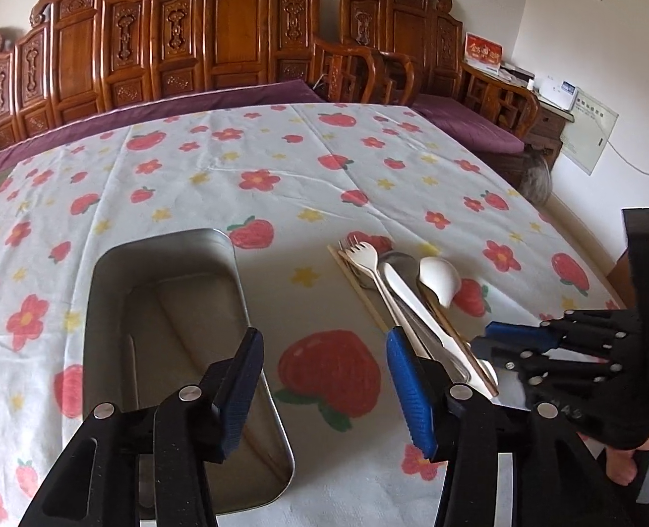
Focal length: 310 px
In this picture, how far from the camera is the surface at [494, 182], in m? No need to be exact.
0.48 m.
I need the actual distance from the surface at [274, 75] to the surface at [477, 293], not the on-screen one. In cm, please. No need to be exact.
119 cm.
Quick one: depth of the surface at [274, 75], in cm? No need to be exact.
108 cm.
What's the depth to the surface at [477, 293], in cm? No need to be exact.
30 cm.
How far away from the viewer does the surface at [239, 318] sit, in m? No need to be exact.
0.25 m.
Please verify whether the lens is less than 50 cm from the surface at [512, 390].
Yes.
